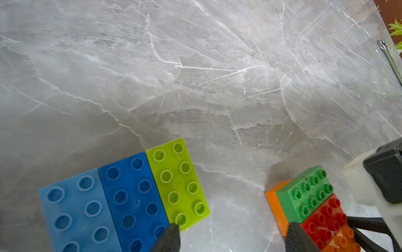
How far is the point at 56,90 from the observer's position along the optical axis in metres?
0.20

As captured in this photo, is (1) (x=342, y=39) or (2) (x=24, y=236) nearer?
(2) (x=24, y=236)

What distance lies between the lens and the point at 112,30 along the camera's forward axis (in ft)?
0.76

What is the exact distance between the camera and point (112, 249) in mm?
144

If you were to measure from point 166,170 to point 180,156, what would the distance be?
16 millimetres

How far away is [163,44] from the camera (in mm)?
247

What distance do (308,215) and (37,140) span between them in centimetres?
24.6

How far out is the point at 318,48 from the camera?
1.152ft

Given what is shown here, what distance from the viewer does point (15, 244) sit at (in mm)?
165

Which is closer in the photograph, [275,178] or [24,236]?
[24,236]

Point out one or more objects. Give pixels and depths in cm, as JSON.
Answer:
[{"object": "counter", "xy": [162, 48], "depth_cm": 24.5}, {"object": "blue-and-lime strip", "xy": [118, 210], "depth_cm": 15.2}]

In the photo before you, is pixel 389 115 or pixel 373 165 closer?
pixel 373 165

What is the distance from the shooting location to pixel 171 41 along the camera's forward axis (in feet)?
0.82

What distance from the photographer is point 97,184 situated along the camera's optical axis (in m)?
0.15

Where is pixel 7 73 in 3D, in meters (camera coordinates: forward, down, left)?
(0.192, -0.040, 0.154)

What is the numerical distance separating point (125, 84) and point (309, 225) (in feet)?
0.74

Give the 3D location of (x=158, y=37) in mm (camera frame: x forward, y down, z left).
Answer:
(247, -96, 48)

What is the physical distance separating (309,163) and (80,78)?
0.28 m
